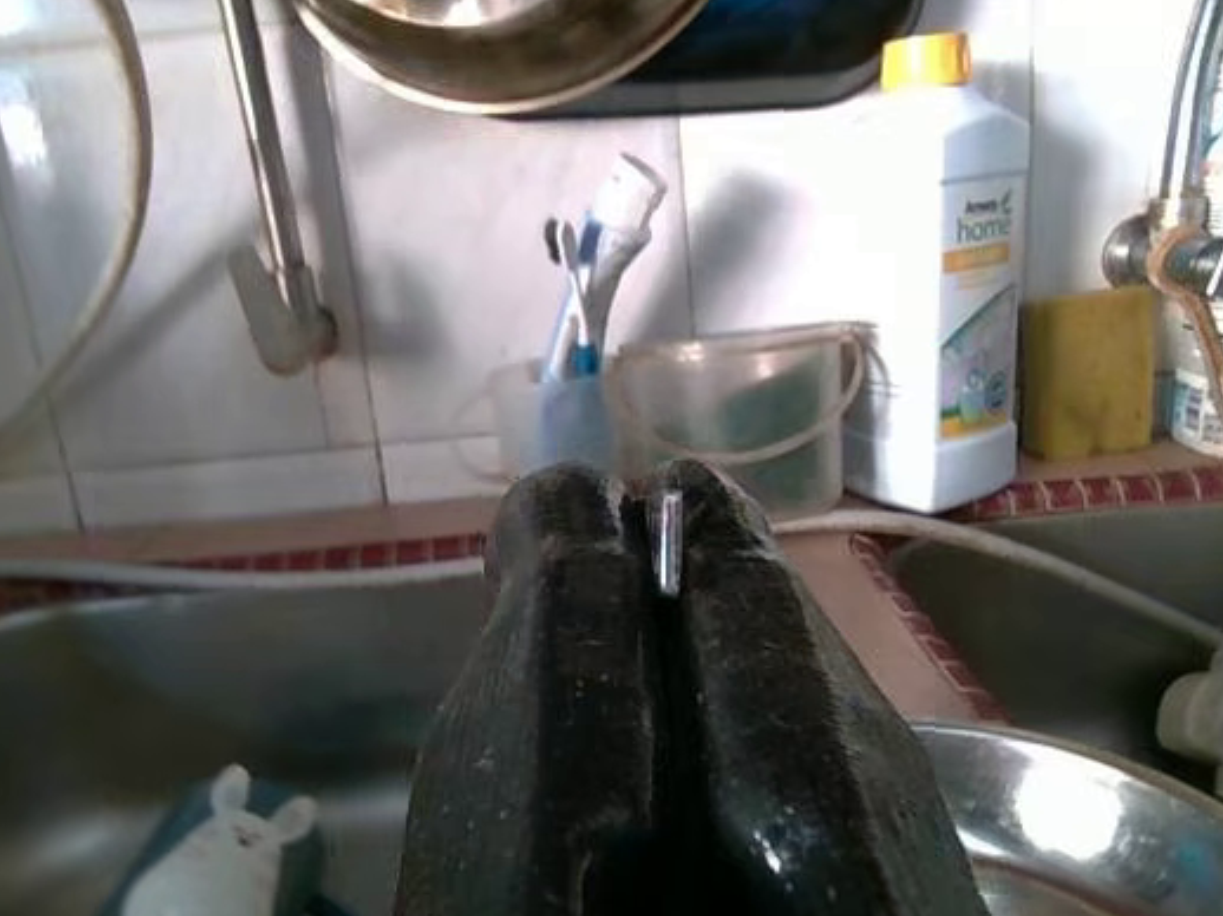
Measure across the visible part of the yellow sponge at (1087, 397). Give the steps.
Real size: about 9.0 cm
Endpoints: (1087, 293), (1087, 454)
Size in pixels = 454 - 293 = 161 px
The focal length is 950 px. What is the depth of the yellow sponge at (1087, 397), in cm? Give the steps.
Depth = focal length * real size / size in pixels = 950 * 9.0 / 161 = 53.1 cm
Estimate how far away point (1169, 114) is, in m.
0.500
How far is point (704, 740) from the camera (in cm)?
6.2
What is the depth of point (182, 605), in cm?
49.8
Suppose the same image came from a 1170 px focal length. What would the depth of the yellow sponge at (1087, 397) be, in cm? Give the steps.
Depth = focal length * real size / size in pixels = 1170 * 9.0 / 161 = 65.4 cm
